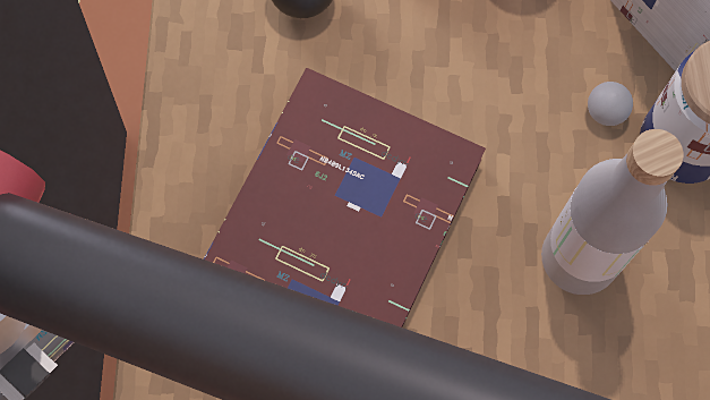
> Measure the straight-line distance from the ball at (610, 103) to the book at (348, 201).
The ball at (610, 103) and the book at (348, 201) sit about 0.217 m from each other.
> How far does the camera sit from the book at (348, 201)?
From the look of it, the book at (348, 201) is 0.968 m from the camera.
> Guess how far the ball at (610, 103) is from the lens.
Seen from the camera, the ball at (610, 103) lies at a depth of 0.993 m.
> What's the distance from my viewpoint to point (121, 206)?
Point (121, 206) appears at a camera distance of 1.966 m.
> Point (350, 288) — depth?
The estimated depth of point (350, 288) from the camera is 0.947 m.
